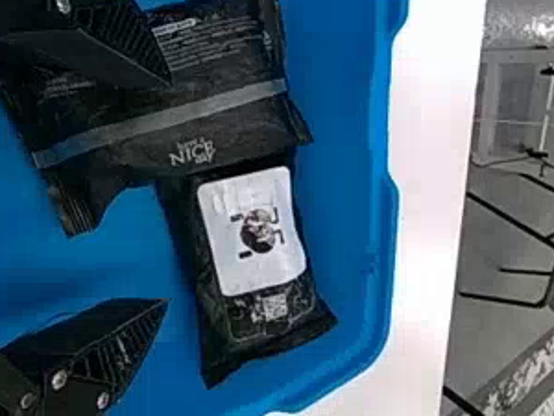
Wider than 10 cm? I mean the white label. No.
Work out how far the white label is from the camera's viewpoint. Roughly 22.4 cm.
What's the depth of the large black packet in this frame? Roughly 18.0 cm.
